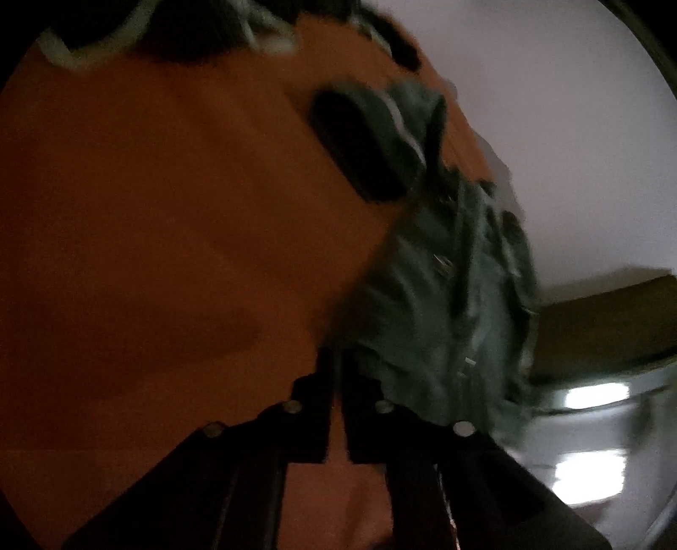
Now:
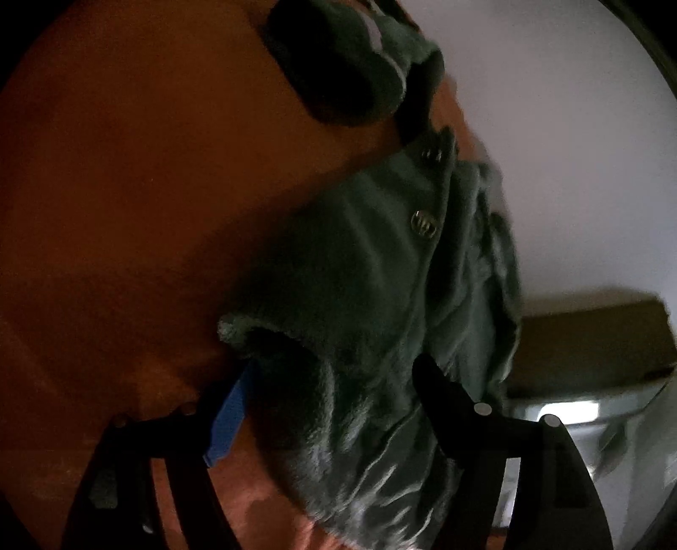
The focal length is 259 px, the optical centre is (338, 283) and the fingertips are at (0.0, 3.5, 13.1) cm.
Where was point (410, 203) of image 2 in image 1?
[432, 248]
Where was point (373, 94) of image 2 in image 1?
[403, 182]
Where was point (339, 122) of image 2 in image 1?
[379, 201]
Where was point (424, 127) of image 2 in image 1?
[438, 177]
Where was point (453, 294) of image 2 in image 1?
[469, 308]
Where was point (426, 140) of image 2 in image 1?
[439, 183]
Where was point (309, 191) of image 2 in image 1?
[368, 265]
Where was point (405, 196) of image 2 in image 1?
[429, 244]
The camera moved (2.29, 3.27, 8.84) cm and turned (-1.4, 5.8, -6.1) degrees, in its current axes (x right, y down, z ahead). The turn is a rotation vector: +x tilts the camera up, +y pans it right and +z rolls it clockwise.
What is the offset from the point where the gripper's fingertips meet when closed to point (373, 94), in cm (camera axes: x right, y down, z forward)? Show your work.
Match in image 1: (403, 182)
Lens distortion: too large to triangulate
Estimated depth ≈ 13.7 cm
Right of the camera ≈ 2.3 cm
Down from the camera ≈ -12.5 cm
From the fingertips = (right, down, depth) − fingertips = (2.3, -12.5, 13.7) − (0.0, 3.5, 13.1) = (2.3, -16.0, 0.6) cm
Is that point where the fingertips would close? no
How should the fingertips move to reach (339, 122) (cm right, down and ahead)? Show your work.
Match in image 1: (379, 201)
Lens distortion: too large to triangulate
Estimated depth ≈ 16.4 cm
Right of the camera ≈ 0.0 cm
Down from the camera ≈ -11.8 cm
From the fingertips = (right, down, depth) − fingertips = (0.0, -11.8, 16.4) − (0.0, 3.5, 13.1) = (0.0, -15.3, 3.3) cm
Is that point where the fingertips would close? no
